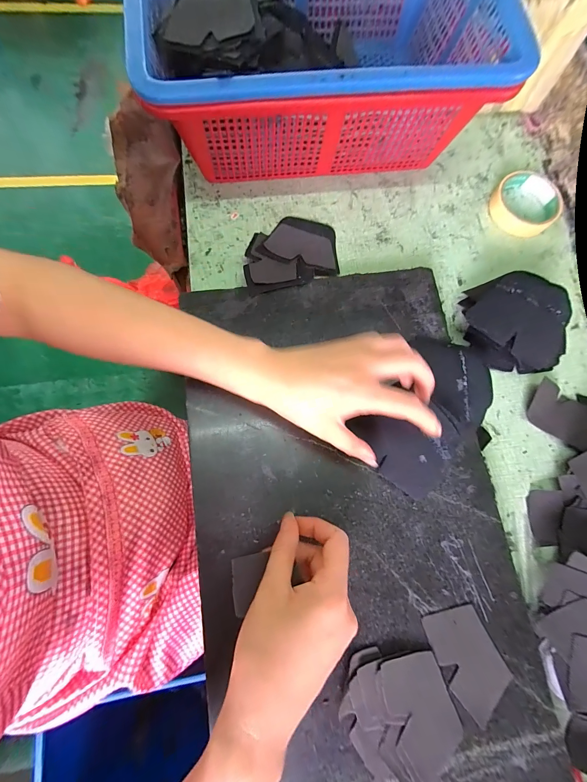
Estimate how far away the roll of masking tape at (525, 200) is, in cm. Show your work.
Endpoints: (488, 204), (563, 204)
True size: about 10.2 cm
Apparent size = 563 - 488 = 75 px
Focal length: about 310 px
Distance = focal length * true size / apparent size = 310 * 10.2 / 75 = 42.2 cm
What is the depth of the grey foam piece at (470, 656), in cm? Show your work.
Endpoints: (422, 618), (485, 728)
True size: about 11.5 cm
Apparent size = sqrt((485 - 422)^2 + (728 - 618)^2) = 127 px
Distance = focal length * true size / apparent size = 310 * 11.5 / 127 = 28.1 cm
